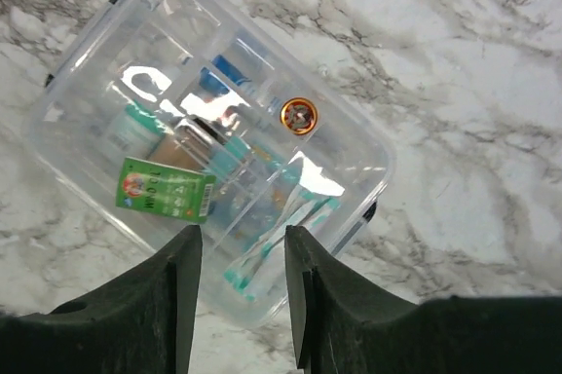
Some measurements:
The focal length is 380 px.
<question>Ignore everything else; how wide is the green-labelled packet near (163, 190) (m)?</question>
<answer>0.032 meters.</answer>
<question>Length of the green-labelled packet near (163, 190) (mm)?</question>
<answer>60 millimeters.</answer>
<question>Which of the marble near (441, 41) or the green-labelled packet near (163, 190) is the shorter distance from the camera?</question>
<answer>The green-labelled packet.</answer>
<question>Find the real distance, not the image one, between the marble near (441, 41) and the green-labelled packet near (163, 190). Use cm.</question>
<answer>30.6 centimeters.</answer>
